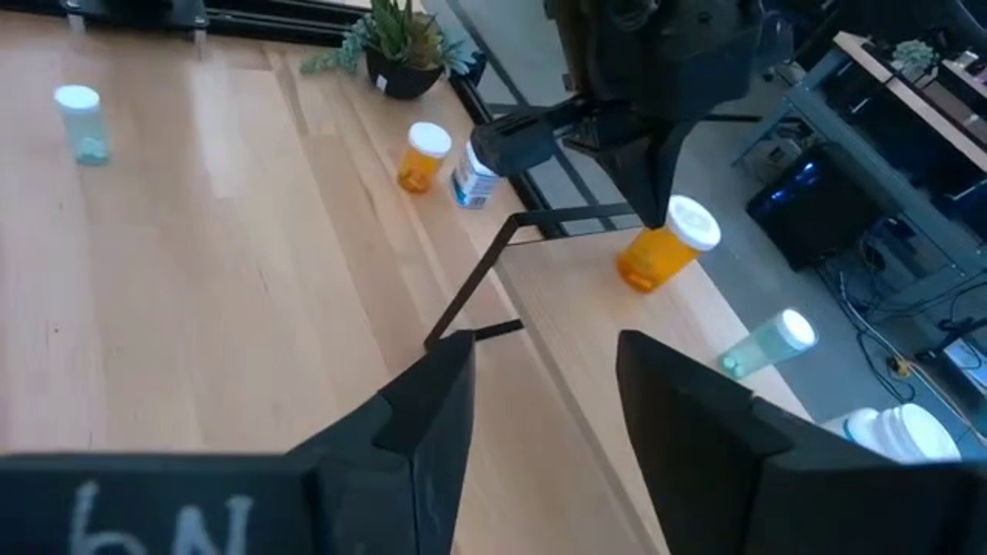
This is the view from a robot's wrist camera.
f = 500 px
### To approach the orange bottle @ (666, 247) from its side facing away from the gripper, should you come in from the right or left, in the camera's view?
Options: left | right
right

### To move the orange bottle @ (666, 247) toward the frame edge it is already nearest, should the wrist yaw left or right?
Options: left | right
left

